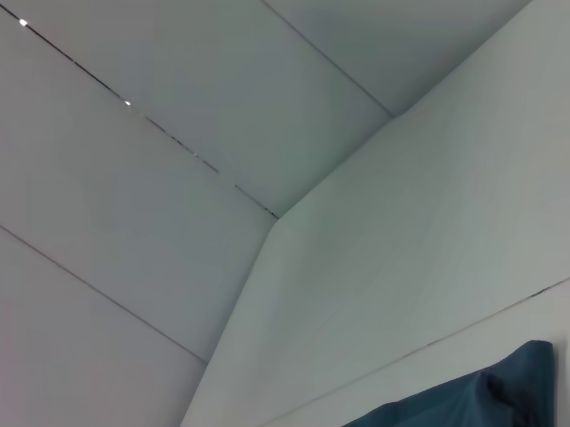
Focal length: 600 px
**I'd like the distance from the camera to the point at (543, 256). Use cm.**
48cm

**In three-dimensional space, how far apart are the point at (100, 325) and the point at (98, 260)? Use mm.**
121mm

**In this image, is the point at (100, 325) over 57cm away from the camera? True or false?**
true

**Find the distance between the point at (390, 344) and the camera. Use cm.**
59cm

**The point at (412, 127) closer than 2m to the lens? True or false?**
true

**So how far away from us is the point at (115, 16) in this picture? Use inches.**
45in

